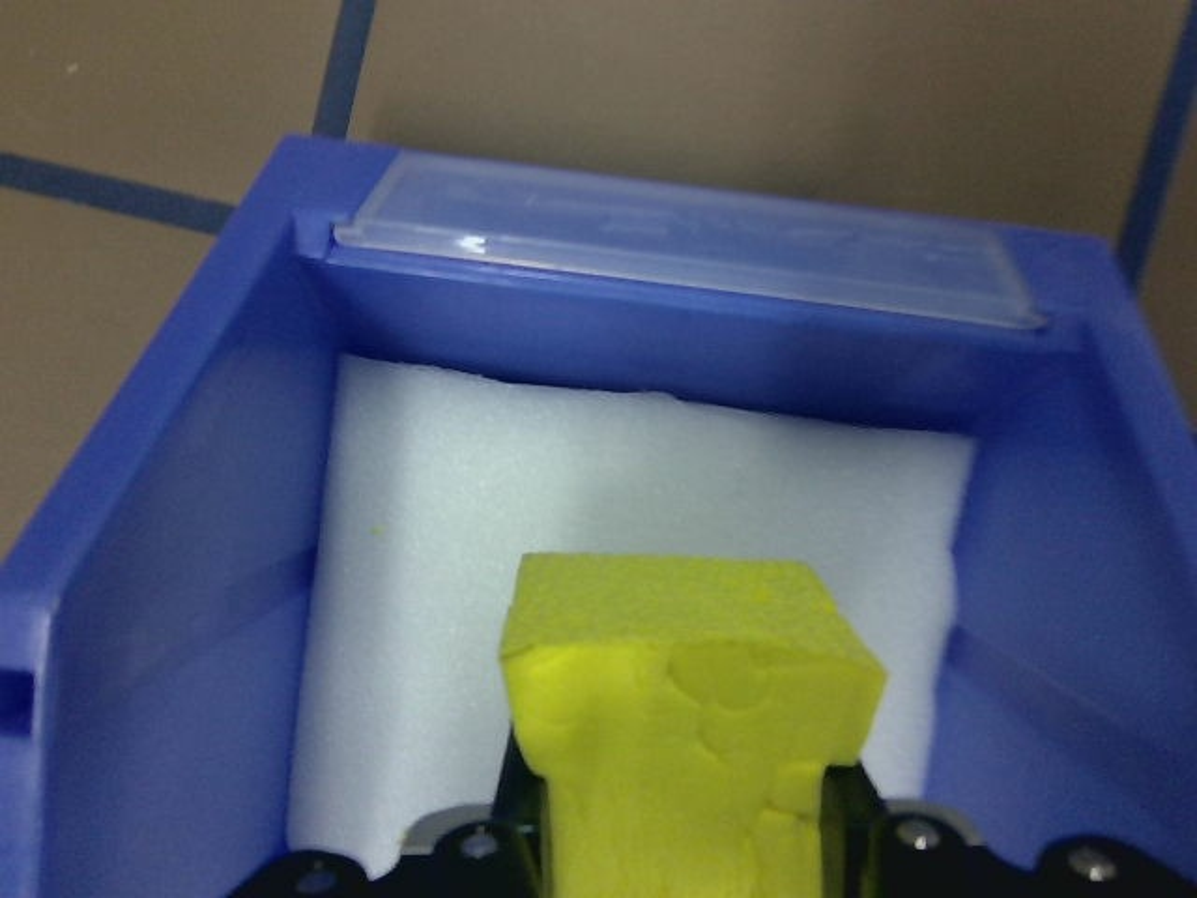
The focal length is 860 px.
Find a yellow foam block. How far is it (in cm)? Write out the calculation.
Pixel: (687, 693)
Opposite edges: (515, 725), (868, 725)
Span in pixels = 868 − 515 = 353 px
True span ≈ 5.4 cm
Distance from the camera = focal length × true span ÷ span in pixels = 860 × 5.4 ÷ 353 = 13.2 cm
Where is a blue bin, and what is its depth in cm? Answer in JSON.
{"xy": [156, 584], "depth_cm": 16.1}
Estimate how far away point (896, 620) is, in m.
0.242
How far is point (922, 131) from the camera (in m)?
0.260
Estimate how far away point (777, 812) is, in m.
0.133
